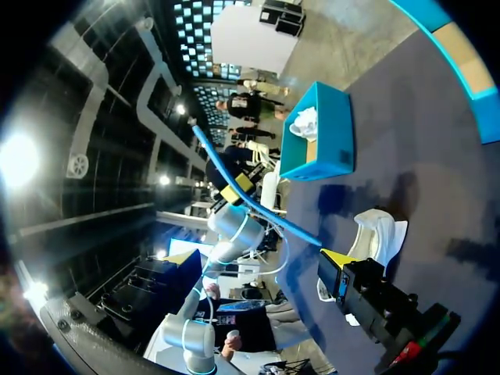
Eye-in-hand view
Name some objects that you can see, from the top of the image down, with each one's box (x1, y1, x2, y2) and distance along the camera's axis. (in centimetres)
- blue box: [280, 82, 355, 180]; 43.6 cm
- white crumpled paper: [289, 107, 317, 142]; 60.8 cm
- white chair: [260, 162, 280, 210]; 184.1 cm

